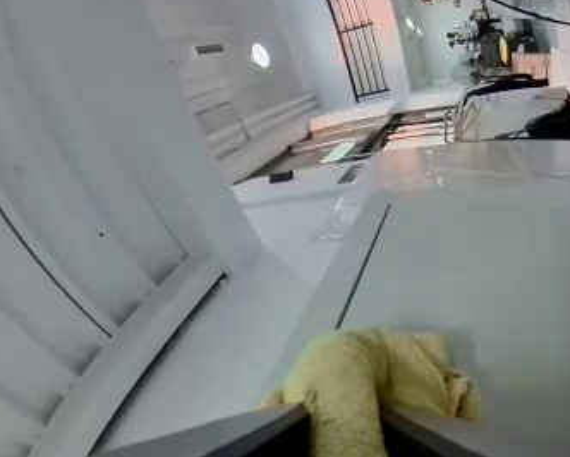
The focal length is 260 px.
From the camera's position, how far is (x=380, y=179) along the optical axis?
1.694 feet

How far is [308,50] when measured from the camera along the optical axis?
544.6 cm

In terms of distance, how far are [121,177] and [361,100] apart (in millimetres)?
5858

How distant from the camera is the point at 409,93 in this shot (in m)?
5.013

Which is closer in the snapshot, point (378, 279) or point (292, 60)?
point (378, 279)

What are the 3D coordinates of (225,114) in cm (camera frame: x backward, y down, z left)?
(-453.4, -199.1, 105.6)

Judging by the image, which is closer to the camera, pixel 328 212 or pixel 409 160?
pixel 409 160

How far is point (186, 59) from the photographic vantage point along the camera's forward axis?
3961 mm

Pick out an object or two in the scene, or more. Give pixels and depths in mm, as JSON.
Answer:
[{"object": "cloth", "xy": [373, 373], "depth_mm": 92}]

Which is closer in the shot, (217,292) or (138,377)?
(138,377)

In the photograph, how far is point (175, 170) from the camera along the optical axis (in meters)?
0.957

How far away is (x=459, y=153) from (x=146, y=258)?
117.5 cm

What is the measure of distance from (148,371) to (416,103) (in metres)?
5.445

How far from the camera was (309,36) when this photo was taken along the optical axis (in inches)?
206.66

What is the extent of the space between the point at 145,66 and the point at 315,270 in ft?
3.218

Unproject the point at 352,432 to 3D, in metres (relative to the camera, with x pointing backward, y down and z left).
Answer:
(-0.068, 0.068, -0.021)

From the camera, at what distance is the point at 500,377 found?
3.53 inches

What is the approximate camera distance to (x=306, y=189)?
5.601 ft
